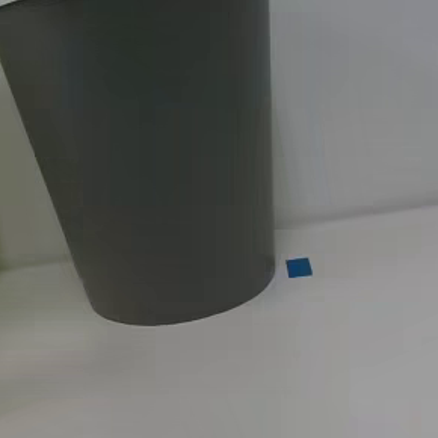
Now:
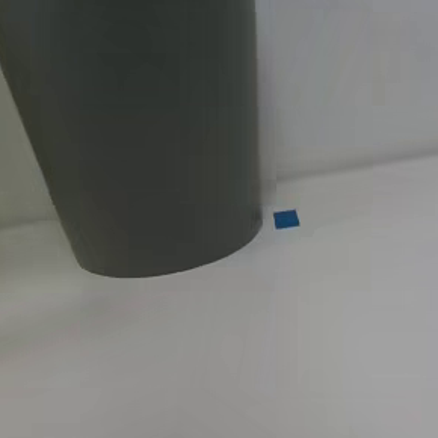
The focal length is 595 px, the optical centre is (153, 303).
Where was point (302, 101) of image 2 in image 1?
[315, 150]
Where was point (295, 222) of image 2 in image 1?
[307, 270]
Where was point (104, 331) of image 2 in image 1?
[118, 381]
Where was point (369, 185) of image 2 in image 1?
[381, 233]
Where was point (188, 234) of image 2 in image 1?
[201, 284]
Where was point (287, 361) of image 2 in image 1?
[299, 419]
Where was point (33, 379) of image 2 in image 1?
[48, 430]
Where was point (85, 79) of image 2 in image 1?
[103, 135]
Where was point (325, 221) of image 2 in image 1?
[337, 270]
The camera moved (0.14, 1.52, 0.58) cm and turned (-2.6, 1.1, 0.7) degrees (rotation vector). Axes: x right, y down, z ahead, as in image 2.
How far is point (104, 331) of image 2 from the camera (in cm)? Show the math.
Match in image 1: (118, 381)
Lens distortion: small
Corrected for the turn = (118, 381) rotated by (2.6, -1.1, -0.7) degrees = (108, 354)
Disparity in y = 354 - 331 = 23 px
Pixels from centre = 354 - 303 = 51 px
Depth = (focal length * move down - pixels from centre * move ahead) / disparity = (595 * 1.52 - 51 * 0.58) / 23 = (904.4 - 29.58) / 23 = 874.82 / 23 = 38.0 cm
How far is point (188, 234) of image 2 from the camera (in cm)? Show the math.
Match in image 1: (201, 284)
Lens distortion: small
Corrected for the turn = (201, 284) rotated by (2.6, -1.1, -0.7) degrees = (189, 256)
Disparity in y = 256 - 234 = 22 px
Pixels from centre = 256 - 303 = -47 px
Depth = (focal length * move down - pixels from centre * move ahead) / disparity = (595 * 1.52 - (-47) * 0.58) / 22 = (904.4 - (-27.26)) / 22 = 931.66 / 22 = 42.3 cm
